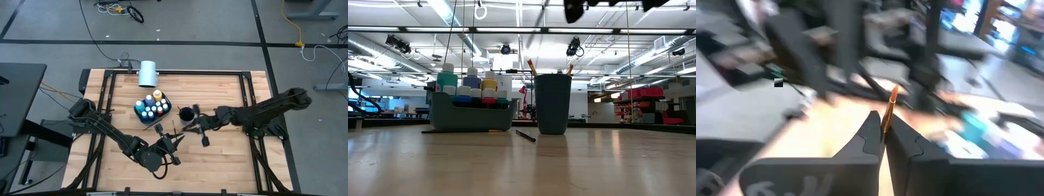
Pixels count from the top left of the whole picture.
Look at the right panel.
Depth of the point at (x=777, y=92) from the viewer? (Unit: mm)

It's 2158 millimeters away.

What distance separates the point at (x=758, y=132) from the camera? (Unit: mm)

The point at (x=758, y=132) sits about 1556 millimeters away.

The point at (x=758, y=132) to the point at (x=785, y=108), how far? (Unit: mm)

~386 millimeters

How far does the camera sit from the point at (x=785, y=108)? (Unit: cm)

It's about 188.3 centimeters away.

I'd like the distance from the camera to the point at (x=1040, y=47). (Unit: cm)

Depth: 366.1 centimeters.

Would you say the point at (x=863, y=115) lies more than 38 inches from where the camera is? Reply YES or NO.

NO

